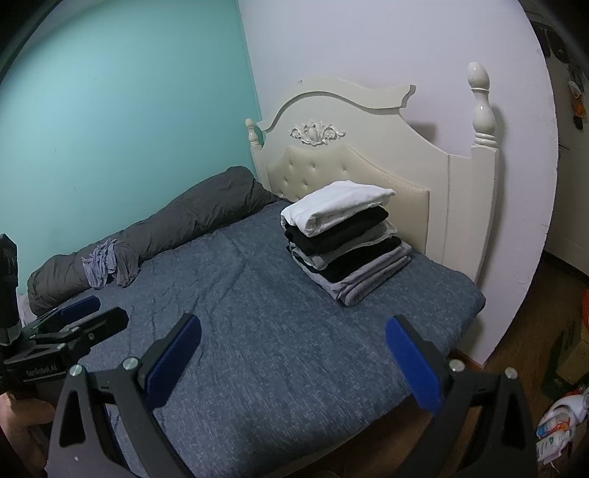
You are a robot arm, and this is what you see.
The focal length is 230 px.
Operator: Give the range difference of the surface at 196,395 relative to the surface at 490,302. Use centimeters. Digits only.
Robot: -19
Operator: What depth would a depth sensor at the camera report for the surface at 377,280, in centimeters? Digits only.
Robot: 57
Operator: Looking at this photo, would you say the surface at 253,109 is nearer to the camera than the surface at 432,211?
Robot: no
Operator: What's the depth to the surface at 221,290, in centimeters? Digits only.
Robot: 75
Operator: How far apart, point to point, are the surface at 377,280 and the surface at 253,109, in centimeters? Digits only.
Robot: 147
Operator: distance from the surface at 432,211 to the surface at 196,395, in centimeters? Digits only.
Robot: 79
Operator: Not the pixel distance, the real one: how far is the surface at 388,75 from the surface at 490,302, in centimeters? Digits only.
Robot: 88
